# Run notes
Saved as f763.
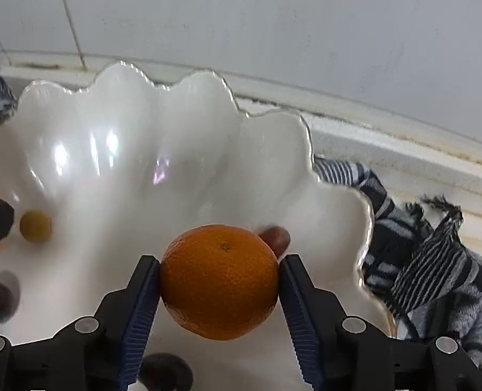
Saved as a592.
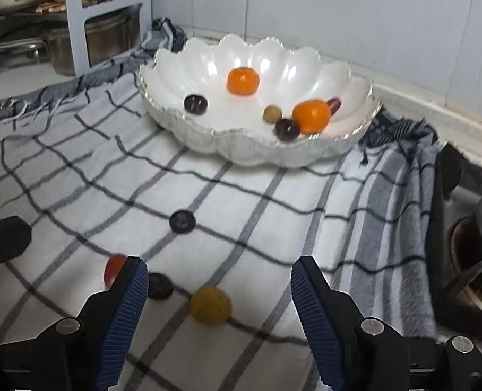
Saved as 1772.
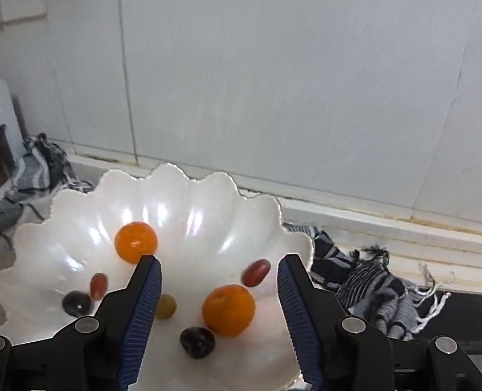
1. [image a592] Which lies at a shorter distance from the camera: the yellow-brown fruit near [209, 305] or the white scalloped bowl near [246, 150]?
The yellow-brown fruit.
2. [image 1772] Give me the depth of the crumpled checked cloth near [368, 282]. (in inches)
11.4 inches.
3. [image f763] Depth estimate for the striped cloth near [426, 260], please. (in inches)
6.9 inches.
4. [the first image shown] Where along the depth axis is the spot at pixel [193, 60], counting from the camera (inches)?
8.3 inches.
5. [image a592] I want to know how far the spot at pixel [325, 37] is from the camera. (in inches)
17.5 inches.
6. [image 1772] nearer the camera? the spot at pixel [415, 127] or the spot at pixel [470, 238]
The spot at pixel [415, 127].
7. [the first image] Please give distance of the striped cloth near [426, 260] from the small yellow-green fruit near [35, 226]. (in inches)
9.8 inches.
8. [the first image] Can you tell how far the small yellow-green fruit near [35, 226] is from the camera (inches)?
7.3 inches.
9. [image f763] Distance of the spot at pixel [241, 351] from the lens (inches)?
6.5 inches.
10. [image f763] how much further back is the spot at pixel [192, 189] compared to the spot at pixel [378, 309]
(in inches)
3.4 inches.
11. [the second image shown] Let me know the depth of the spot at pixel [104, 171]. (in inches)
12.4 inches.
